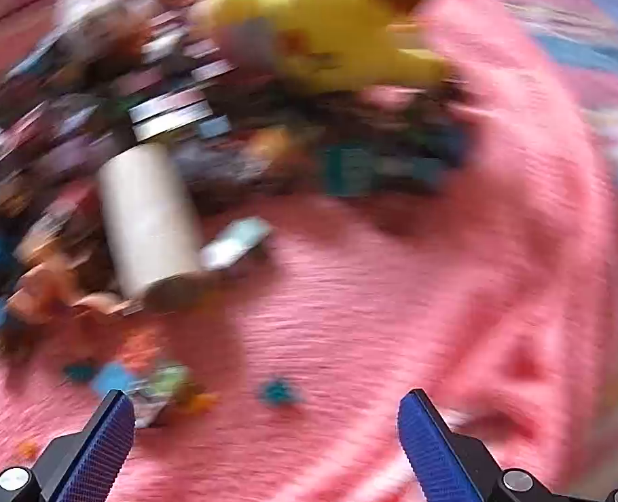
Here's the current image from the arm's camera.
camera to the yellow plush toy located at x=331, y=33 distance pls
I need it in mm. 250 mm
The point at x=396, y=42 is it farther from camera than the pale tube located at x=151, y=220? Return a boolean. true
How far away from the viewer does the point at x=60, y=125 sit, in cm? 24.6 cm
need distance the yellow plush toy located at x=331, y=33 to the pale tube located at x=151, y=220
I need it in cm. 16.5 cm
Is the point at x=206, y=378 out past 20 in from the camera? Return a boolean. false
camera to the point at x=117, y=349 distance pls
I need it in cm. 23.0 cm
